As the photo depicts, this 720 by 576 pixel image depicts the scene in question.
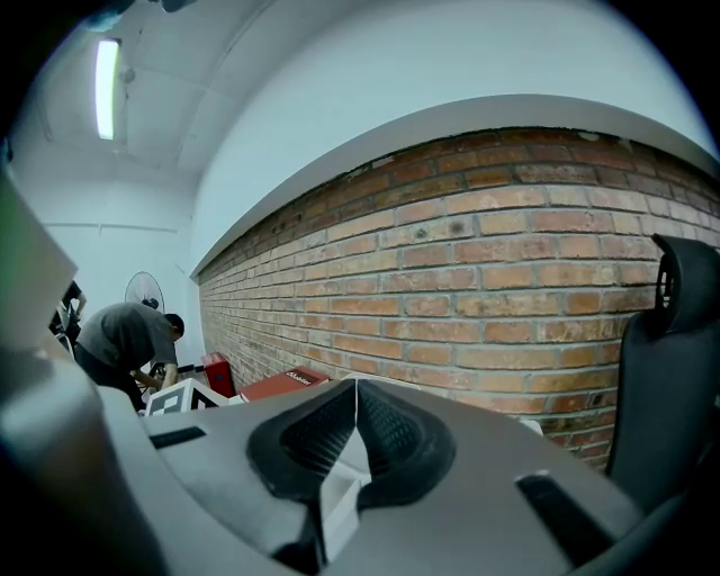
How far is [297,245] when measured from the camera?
61.5cm

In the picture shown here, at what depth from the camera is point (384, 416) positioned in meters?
0.07

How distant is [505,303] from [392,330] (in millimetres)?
268

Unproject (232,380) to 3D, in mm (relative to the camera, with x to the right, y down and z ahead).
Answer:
(-1088, 787, 1126)

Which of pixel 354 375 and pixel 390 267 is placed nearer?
pixel 390 267

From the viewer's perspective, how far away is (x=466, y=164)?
0.31 m

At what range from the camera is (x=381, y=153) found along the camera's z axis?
0.37 meters

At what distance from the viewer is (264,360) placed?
0.77 m

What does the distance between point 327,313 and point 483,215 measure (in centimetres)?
49.9

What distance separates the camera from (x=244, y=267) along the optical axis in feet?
2.89

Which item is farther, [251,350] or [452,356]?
[251,350]

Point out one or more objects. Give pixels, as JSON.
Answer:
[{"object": "person", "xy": [123, 336]}]

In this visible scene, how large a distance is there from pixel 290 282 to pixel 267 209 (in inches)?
12.49

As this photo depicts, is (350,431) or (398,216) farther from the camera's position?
(398,216)

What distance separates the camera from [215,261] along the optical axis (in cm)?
127.7

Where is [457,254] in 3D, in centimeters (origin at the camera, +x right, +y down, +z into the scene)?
(21.1, -7.2, 34.1)

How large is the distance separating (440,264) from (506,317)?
183 mm

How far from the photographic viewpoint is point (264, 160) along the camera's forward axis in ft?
1.68
